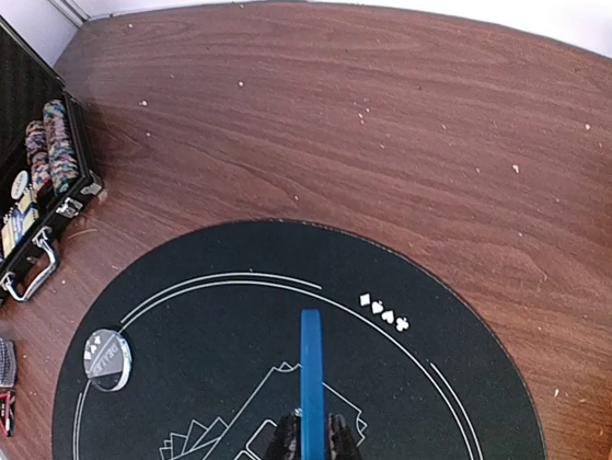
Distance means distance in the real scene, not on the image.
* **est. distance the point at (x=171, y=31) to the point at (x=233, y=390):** 0.463 meters
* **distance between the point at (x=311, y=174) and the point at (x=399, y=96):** 0.106 meters
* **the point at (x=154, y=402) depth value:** 0.289 meters
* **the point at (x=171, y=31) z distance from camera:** 0.451 meters
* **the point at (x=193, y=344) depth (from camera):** 0.295 meters
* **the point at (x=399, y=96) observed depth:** 0.310 meters
